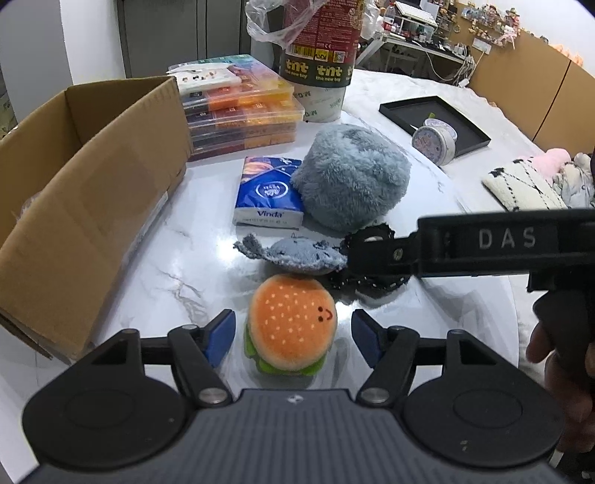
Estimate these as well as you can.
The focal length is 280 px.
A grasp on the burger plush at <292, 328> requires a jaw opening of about 4.6 cm.
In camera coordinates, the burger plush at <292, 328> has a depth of 12.9 cm.
